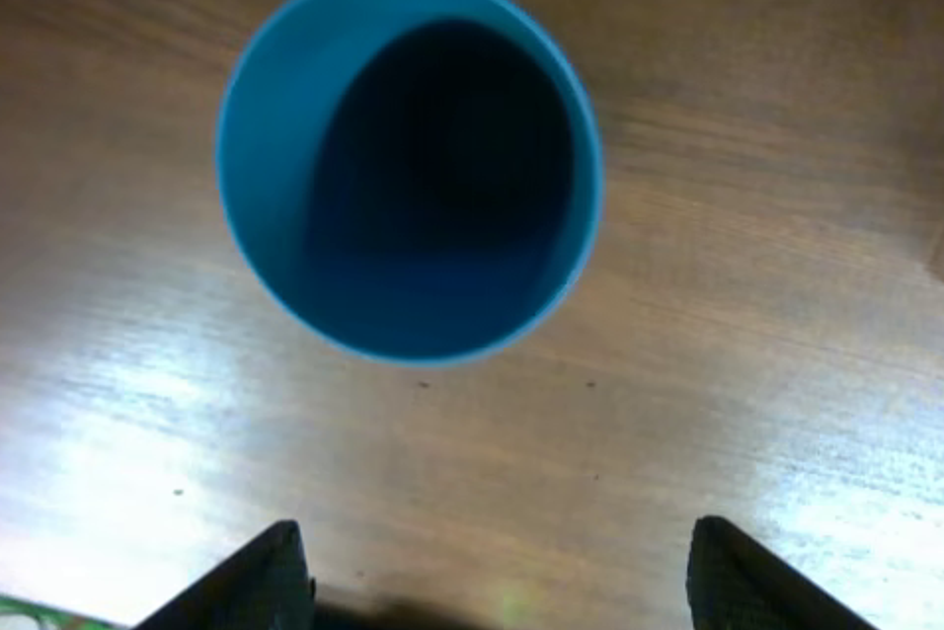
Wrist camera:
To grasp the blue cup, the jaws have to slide left.
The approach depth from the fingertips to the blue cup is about 227 mm.
